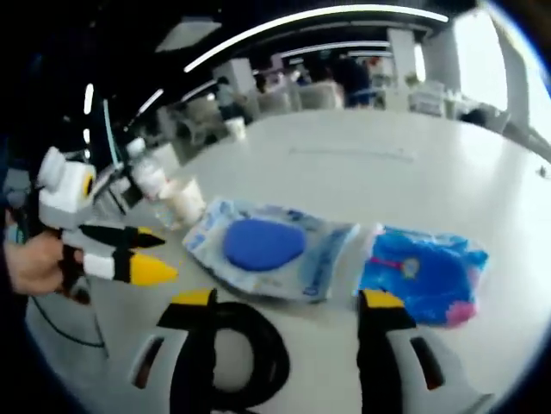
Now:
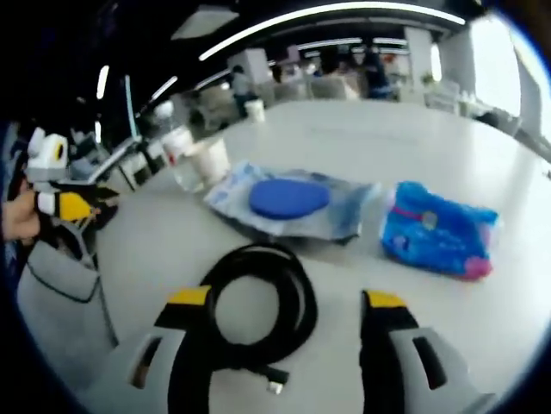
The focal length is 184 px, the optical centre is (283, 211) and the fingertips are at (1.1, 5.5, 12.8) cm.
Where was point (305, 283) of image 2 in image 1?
[277, 345]
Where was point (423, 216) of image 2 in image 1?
[403, 264]
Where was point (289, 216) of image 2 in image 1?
[262, 267]
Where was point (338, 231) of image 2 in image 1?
[309, 293]
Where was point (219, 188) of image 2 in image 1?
[196, 230]
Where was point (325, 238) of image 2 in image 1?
[296, 299]
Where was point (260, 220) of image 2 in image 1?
[233, 272]
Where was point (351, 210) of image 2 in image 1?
[323, 267]
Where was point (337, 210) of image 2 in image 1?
[310, 261]
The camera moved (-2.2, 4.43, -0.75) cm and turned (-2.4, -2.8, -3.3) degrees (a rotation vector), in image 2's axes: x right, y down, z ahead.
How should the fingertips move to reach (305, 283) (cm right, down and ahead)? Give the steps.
In image 1: (277, 345)
Lens distortion: too large to triangulate
Estimated depth ≈ 13.2 cm
Right of the camera ≈ 1.7 cm
Down from the camera ≈ 5.5 cm
Offset = (right, down, depth) - fingertips = (1.7, 5.5, 13.2) - (1.1, 5.5, 12.8) = (0.6, 0.0, 0.4) cm
Is that point where the fingertips would close? yes
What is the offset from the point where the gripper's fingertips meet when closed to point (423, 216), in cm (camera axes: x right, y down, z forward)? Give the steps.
In image 1: (403, 264)
Lens distortion: too large to triangulate
Estimated depth ≈ 14.0 cm
Right of the camera ≈ 13.5 cm
Down from the camera ≈ 0.5 cm
Offset = (right, down, depth) - fingertips = (13.5, 0.5, 14.0) - (1.1, 5.5, 12.8) = (12.4, -5.0, 1.2) cm
Is that point where the fingertips would close? no
